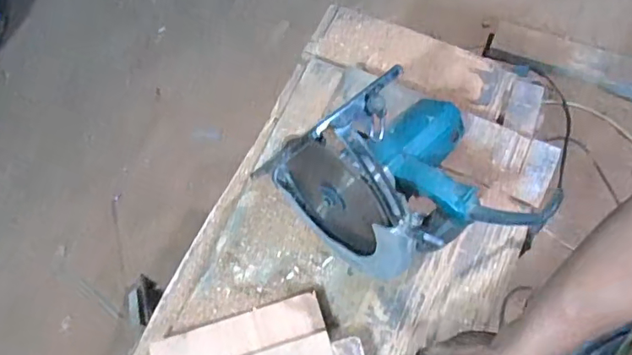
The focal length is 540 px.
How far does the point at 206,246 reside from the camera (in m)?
0.77

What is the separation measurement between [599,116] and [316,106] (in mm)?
1183

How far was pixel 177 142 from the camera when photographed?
173.0 cm

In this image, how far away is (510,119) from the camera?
0.79 m

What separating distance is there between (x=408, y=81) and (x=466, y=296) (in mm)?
330

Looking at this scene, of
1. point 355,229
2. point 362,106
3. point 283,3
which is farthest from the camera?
point 283,3

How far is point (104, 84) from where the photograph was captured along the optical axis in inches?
68.09

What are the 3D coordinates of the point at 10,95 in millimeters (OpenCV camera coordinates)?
(-938, -250, 1660)

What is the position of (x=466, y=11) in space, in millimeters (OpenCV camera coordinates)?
(545, -600, 1954)

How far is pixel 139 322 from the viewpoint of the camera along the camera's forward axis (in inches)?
53.71

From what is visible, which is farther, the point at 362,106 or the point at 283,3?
the point at 283,3

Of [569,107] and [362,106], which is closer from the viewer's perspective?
[362,106]

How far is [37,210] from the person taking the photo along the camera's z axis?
1.66 meters

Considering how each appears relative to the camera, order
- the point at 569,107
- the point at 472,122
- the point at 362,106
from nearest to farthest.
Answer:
1. the point at 362,106
2. the point at 472,122
3. the point at 569,107

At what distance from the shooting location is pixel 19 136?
5.417 feet

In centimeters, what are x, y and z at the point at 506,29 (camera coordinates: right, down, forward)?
(57.6, -44.8, 163.6)

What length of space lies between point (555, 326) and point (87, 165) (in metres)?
1.56

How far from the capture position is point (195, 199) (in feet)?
5.71

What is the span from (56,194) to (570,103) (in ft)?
5.25

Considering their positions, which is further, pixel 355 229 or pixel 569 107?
pixel 569 107

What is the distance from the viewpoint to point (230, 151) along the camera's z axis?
5.701 ft

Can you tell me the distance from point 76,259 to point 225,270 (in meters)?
1.13

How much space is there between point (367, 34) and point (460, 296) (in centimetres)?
43.3
